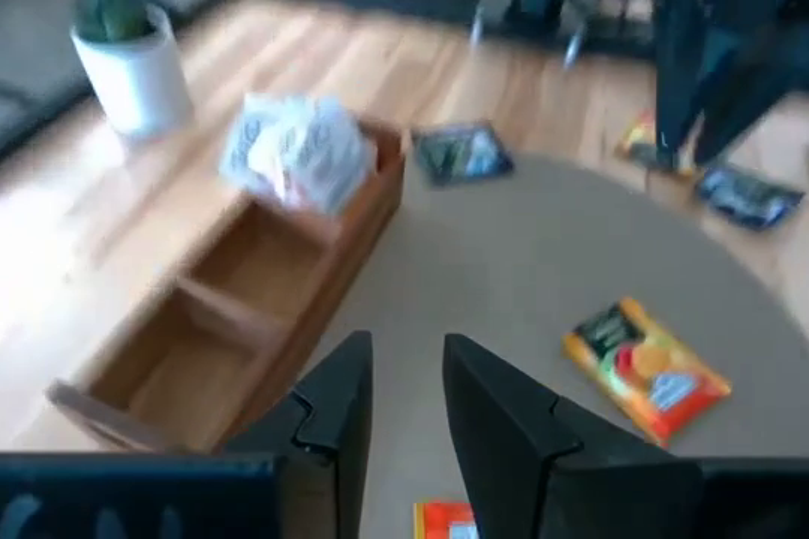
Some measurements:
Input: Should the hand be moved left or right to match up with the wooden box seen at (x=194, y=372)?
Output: Should be left.
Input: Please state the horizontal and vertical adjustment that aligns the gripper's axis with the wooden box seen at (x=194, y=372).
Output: It's 11.2 cm to the left and 9.2 cm down in the gripper's frame.
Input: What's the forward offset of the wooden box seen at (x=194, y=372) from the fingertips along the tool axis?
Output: I'd say 14.4 cm.
